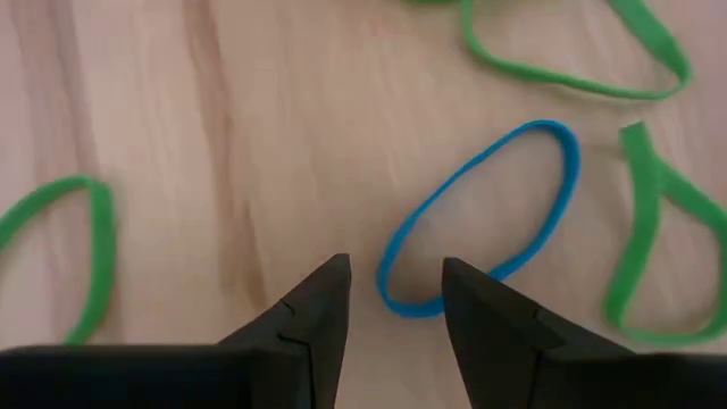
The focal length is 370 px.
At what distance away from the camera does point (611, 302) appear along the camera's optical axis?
111 millimetres

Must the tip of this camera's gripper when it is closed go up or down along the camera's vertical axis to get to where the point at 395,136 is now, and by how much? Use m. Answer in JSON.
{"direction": "up", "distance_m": 0.041}

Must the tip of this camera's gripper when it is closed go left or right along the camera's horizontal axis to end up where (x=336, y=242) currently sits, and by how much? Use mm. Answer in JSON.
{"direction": "left", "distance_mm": 20}

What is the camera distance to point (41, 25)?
12.3 centimetres

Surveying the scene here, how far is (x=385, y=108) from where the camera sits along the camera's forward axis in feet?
0.386

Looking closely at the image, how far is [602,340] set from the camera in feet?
0.205

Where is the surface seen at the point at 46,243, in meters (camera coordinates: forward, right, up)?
(0.119, -0.104, -0.012)

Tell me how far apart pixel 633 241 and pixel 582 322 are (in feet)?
0.096

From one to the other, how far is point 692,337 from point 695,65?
84 millimetres

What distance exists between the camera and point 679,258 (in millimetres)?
112

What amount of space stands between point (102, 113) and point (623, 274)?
174 millimetres

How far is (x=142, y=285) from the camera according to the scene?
0.385ft

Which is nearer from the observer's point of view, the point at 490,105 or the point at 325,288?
the point at 325,288

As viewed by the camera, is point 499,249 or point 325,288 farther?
point 499,249

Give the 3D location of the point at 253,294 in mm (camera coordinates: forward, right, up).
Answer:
(116, -35, -28)

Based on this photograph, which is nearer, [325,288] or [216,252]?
[325,288]

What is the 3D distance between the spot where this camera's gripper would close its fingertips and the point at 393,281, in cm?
0.7

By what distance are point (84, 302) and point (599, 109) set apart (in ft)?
0.575

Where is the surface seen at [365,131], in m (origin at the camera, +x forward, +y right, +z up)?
(0.117, 0.000, 0.024)

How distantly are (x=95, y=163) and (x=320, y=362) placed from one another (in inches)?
4.22

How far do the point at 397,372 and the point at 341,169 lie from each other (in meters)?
0.065

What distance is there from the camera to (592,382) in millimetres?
48

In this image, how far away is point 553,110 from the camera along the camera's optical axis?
115 mm

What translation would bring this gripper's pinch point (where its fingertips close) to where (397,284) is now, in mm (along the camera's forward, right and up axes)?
(5, -1, -6)

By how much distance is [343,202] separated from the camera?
0.116m
